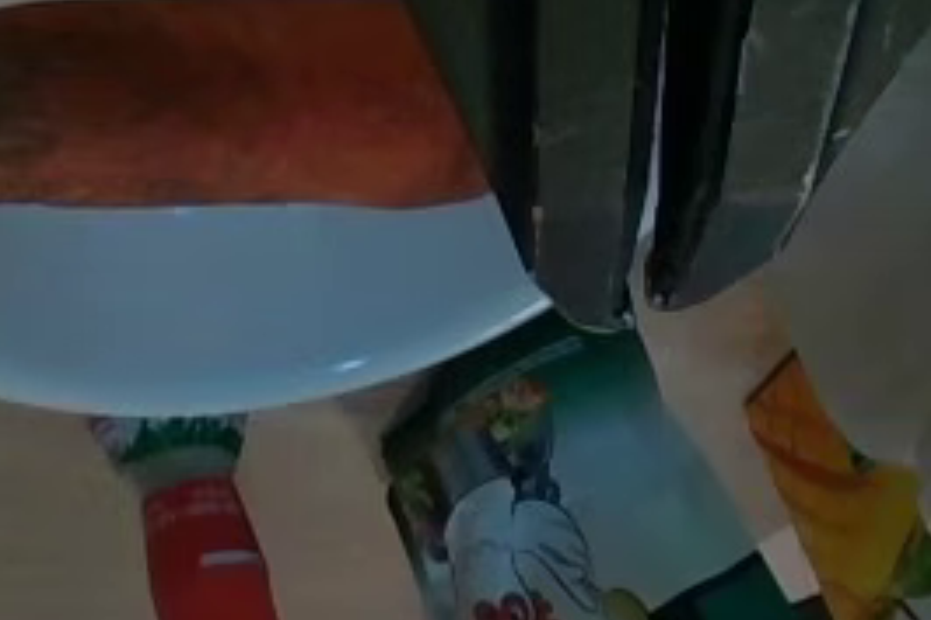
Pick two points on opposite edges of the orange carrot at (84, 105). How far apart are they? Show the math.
Actual span ≈ 2.9 cm
Opposite edges: (84, 1), (84, 204)
Span in pixels = 204 - 1 = 203 px
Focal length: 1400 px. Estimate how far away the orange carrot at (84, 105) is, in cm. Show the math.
Distance = focal length × actual span / span in pixels = 1400 × 2.9 / 203 = 20.0 cm
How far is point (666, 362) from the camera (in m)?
0.46
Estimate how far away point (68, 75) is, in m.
0.20
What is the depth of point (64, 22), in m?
0.20
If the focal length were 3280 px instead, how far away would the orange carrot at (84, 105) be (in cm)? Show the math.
Distance = focal length × actual span / span in pixels = 3280 × 2.9 / 203 = 46.9 cm
